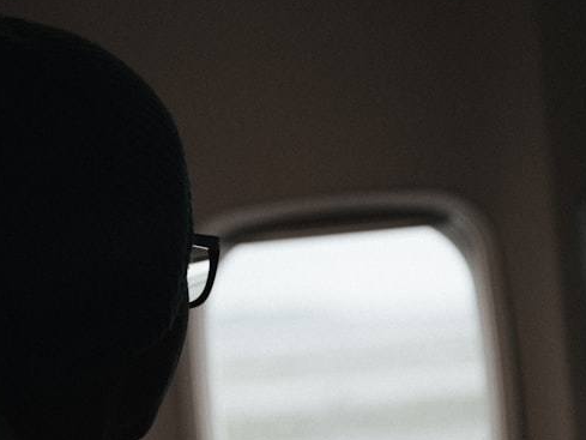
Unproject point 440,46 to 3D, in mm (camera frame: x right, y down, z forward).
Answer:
(326, -386, 2496)

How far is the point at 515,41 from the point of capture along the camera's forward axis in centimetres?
249

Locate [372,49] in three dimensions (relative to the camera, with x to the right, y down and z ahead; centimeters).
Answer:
(18, -38, 250)

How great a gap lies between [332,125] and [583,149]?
0.55 m

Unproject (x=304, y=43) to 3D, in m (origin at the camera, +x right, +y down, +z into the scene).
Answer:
(0.03, -0.40, 2.51)

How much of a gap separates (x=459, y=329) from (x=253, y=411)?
53cm

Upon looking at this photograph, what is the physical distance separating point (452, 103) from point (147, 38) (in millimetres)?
700

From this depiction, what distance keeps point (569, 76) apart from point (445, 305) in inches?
23.1

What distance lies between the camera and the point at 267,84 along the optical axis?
2.51 m

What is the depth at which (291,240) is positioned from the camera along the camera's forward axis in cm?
261

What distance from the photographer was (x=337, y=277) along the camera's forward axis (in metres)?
2.63

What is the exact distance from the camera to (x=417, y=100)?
251cm

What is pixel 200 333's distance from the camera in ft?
8.40

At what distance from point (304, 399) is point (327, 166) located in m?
0.56

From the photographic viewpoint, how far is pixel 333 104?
2.52 metres

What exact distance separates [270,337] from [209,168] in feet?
1.42

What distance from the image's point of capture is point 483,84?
2.51 meters

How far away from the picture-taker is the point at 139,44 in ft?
8.14
